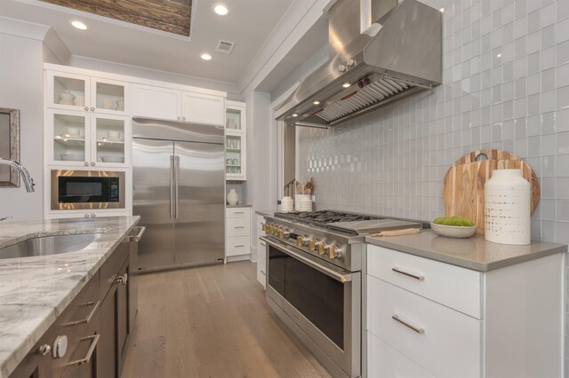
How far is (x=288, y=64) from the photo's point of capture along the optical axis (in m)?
3.37

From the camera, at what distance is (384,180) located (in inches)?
84.0

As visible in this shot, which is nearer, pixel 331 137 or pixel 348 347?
pixel 348 347

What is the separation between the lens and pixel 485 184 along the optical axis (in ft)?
4.17

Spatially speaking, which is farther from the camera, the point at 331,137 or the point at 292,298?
the point at 331,137

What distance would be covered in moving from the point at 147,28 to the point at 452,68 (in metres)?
3.23

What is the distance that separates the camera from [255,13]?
2.89m

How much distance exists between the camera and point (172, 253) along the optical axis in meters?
3.73

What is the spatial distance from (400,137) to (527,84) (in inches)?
30.1

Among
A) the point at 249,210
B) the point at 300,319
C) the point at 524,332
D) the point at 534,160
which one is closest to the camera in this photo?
the point at 524,332

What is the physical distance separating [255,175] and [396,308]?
10.5 feet

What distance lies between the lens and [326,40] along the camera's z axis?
2852 millimetres

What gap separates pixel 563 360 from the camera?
1155 millimetres

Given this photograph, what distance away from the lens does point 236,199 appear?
14.4ft

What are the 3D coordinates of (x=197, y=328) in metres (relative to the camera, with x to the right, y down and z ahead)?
(-0.70, 1.12, 2.21)

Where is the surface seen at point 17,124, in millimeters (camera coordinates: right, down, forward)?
(-2937, -709, 3018)

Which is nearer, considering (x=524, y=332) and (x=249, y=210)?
(x=524, y=332)

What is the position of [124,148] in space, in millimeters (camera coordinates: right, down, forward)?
(-2104, -530, 3600)

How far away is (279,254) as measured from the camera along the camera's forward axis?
89.7 inches

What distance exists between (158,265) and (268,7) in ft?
11.0

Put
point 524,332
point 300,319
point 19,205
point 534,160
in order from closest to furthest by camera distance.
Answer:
point 524,332
point 534,160
point 300,319
point 19,205

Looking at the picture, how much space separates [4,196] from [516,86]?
4.56 meters

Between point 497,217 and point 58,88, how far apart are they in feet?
14.7
